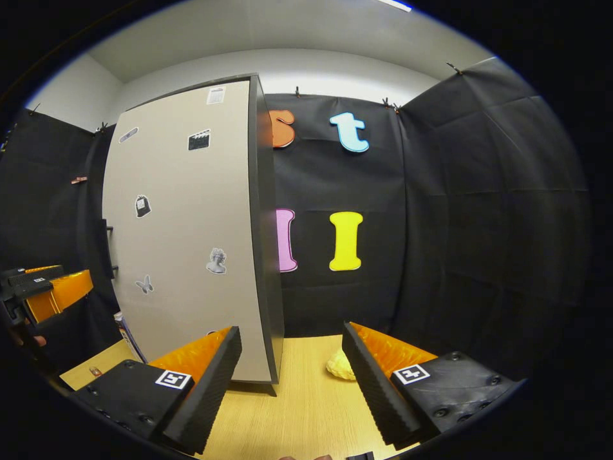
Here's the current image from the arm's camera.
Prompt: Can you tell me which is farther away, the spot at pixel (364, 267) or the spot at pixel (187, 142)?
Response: spot at pixel (364, 267)

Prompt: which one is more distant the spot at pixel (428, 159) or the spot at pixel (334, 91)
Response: spot at pixel (334, 91)

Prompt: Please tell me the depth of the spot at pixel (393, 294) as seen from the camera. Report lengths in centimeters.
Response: 84.0

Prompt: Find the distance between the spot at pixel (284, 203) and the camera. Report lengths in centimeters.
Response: 77.6

